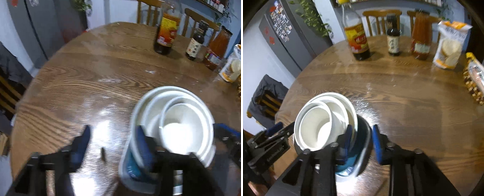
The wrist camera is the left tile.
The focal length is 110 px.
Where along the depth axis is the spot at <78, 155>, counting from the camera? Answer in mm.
72
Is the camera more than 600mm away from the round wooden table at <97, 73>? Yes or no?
No
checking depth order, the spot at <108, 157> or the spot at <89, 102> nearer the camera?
spot at <108, 157>
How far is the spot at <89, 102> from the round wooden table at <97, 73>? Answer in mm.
84
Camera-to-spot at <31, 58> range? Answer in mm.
1174
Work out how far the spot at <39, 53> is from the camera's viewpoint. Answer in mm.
1058
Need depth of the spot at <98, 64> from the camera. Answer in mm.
278
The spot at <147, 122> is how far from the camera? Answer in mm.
129
